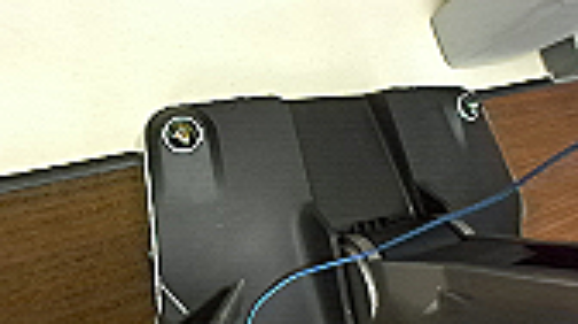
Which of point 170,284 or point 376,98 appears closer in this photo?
point 170,284

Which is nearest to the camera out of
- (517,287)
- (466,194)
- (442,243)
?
(517,287)

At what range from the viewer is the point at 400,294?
0.34m

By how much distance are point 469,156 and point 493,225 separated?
130 mm

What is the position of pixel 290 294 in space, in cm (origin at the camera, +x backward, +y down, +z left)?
(-41.4, 17.6, -0.3)

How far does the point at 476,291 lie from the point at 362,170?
0.30m

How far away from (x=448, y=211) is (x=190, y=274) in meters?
0.41

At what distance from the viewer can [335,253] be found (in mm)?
404

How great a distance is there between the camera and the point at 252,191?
1.483 ft

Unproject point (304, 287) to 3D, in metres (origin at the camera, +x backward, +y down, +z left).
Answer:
(-0.417, 0.168, -0.021)

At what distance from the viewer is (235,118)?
48.1 cm

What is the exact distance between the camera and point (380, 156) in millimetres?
566

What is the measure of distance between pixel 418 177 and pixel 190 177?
1.218 ft

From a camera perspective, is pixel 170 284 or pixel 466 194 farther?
pixel 466 194

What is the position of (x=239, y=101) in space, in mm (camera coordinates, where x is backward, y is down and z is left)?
(-491, -95, 78)

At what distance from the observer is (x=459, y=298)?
0.27m

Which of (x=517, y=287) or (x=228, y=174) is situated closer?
(x=517, y=287)

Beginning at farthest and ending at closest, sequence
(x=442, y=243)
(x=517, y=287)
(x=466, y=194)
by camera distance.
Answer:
(x=466, y=194) → (x=442, y=243) → (x=517, y=287)

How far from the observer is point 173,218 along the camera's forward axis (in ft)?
1.37

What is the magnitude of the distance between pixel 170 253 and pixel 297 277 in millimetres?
170

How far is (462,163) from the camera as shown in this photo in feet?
1.89

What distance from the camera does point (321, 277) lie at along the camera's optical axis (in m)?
0.42

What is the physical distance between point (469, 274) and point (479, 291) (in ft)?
0.06
